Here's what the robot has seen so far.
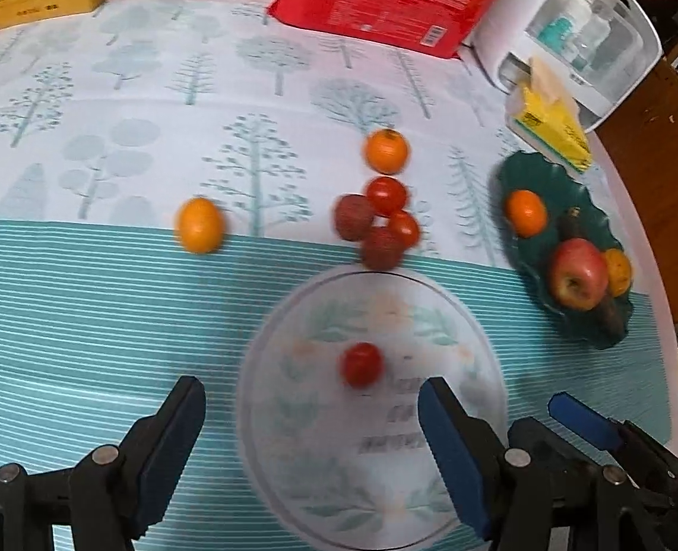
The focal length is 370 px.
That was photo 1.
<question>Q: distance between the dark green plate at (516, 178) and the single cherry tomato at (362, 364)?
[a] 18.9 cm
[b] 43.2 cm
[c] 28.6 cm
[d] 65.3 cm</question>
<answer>[c]</answer>
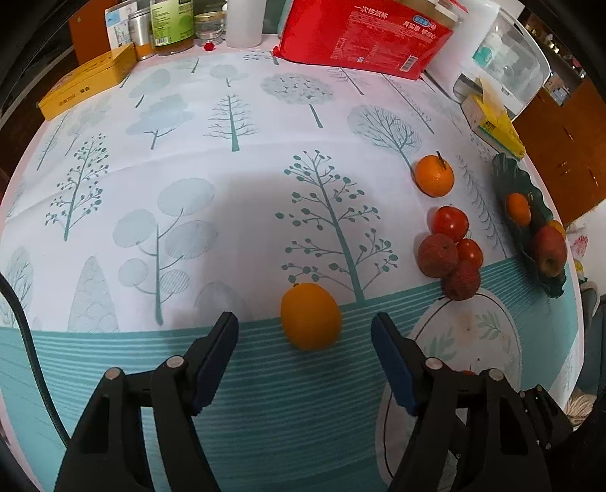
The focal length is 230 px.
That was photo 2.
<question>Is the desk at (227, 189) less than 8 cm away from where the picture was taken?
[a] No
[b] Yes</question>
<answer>[a]</answer>
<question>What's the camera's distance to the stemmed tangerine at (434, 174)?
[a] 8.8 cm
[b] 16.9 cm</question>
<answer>[b]</answer>
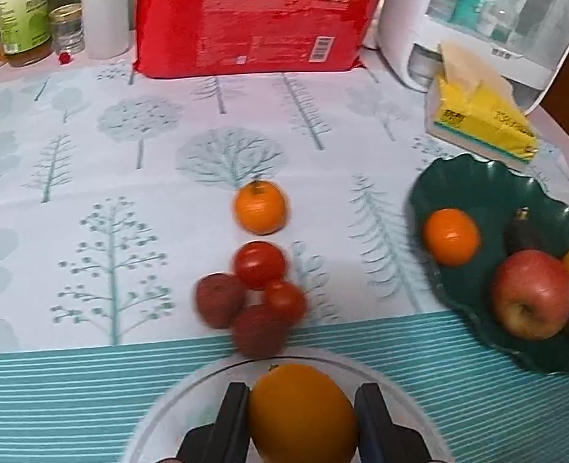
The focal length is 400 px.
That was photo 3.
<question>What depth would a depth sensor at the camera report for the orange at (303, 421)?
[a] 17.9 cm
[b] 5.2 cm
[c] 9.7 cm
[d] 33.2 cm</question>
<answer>[c]</answer>
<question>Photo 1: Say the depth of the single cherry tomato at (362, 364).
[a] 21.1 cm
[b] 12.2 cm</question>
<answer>[a]</answer>
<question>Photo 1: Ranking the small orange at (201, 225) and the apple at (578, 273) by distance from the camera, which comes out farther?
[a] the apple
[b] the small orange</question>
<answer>[a]</answer>
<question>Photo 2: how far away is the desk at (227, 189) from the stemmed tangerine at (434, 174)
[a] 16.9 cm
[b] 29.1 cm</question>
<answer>[a]</answer>
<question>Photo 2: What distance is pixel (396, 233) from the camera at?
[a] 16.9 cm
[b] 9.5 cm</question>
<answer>[a]</answer>
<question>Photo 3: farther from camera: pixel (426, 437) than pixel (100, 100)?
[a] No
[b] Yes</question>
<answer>[a]</answer>
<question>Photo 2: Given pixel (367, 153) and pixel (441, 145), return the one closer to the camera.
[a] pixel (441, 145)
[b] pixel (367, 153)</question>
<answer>[b]</answer>
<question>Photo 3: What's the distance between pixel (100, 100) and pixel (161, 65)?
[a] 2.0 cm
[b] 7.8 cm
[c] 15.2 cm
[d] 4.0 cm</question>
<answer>[b]</answer>
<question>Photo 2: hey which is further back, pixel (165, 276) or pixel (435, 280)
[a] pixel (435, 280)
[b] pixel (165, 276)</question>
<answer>[a]</answer>
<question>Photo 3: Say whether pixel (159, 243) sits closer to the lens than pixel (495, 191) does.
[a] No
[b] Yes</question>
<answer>[b]</answer>
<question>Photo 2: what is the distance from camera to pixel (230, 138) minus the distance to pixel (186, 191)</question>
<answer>2.4 cm</answer>
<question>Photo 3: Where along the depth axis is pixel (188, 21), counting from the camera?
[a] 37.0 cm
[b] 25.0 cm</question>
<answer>[a]</answer>
